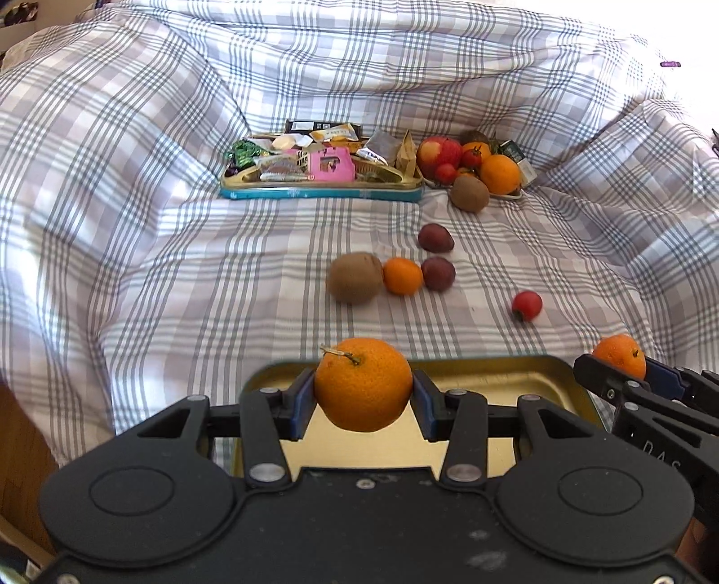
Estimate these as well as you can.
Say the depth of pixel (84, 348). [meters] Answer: It's roughly 0.267 m from the lens.
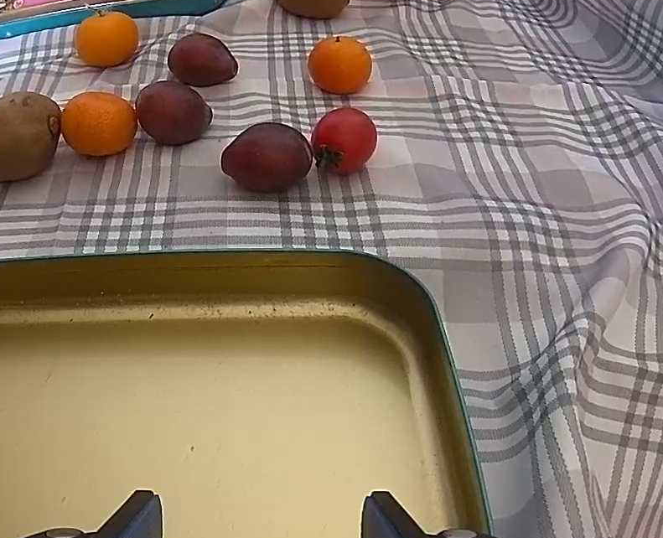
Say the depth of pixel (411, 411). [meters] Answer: It's roughly 0.251 m from the lens.
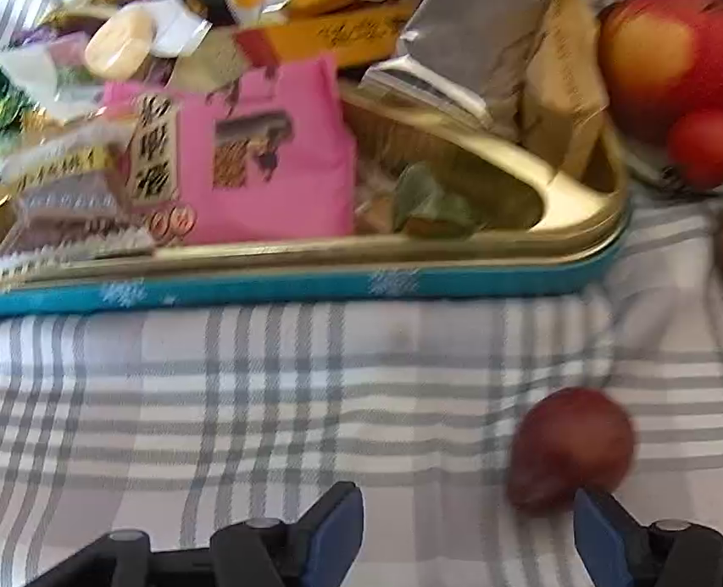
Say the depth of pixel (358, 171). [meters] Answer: It's roughly 0.231 m from the lens.
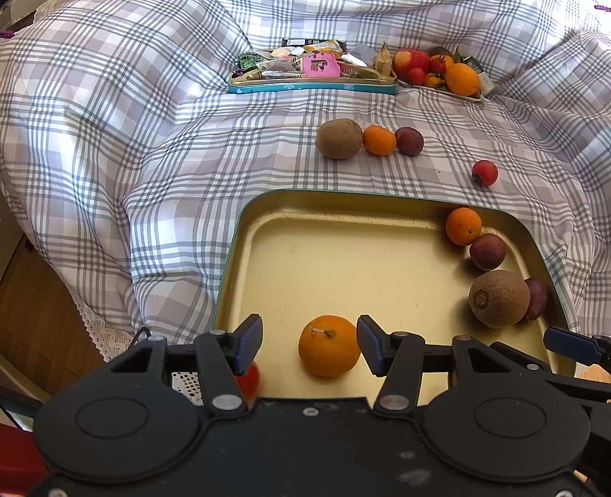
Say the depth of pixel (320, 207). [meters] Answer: It's roughly 0.278 m from the lens.
